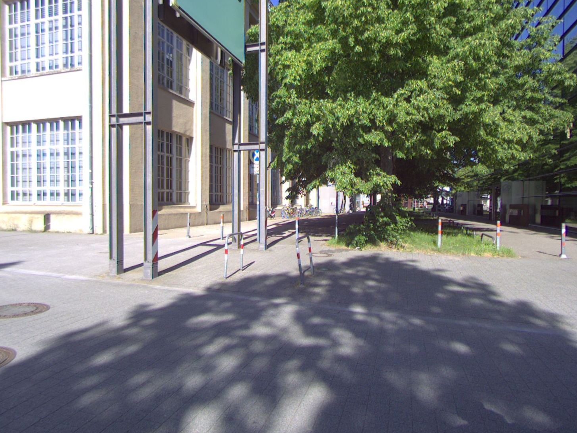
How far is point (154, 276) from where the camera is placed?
24.8ft

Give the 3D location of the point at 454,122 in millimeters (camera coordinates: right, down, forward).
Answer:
(4951, -2715, 12072)

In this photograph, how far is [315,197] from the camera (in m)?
54.4

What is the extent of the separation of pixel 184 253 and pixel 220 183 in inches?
615

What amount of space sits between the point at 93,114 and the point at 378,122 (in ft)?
37.1

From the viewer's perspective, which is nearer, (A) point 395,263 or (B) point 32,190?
(A) point 395,263

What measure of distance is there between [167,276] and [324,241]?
21.5ft

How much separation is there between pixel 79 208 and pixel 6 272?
28.1ft

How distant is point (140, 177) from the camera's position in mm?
7478

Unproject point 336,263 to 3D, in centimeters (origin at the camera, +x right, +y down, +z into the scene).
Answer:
(111, 104, 926)

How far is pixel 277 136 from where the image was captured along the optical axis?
1497cm

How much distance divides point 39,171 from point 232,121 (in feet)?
34.4

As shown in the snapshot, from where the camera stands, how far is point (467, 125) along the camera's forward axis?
1172 centimetres

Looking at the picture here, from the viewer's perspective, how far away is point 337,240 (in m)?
12.7

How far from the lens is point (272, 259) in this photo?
30.8 feet

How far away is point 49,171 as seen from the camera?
16398 millimetres

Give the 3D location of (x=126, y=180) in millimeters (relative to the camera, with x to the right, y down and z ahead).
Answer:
(-6608, -1403, 15485)

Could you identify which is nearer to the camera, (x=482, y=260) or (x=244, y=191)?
(x=482, y=260)

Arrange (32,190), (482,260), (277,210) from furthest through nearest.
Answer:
(277,210), (32,190), (482,260)

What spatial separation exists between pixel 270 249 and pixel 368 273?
3.47 m

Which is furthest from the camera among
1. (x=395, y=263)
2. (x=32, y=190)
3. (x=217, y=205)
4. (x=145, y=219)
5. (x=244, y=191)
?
(x=244, y=191)

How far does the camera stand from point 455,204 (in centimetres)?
4917

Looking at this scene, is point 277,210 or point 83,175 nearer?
point 83,175
